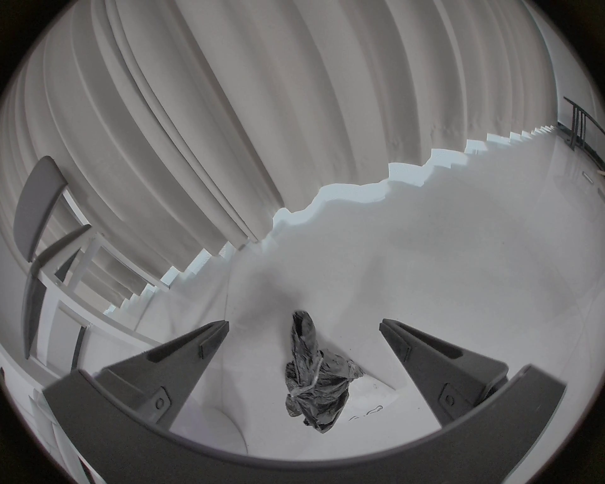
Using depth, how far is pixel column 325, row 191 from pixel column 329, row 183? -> 5.2 centimeters
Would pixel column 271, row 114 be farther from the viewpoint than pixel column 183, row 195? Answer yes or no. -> no
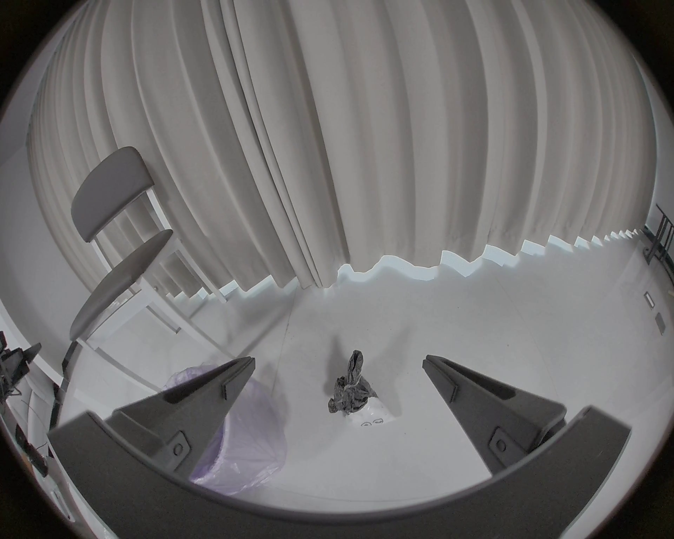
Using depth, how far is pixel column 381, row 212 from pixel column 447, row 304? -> 38.5 centimeters
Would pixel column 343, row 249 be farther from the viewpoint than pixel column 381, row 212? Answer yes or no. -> yes
